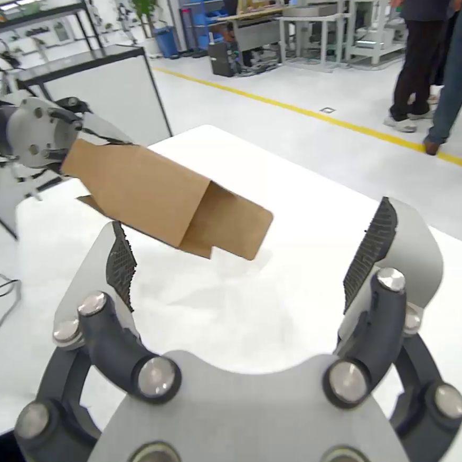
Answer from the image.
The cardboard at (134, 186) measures 8.1 cm across.
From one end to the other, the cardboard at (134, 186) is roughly 23.7 cm.
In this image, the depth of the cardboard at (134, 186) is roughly 26.2 cm.
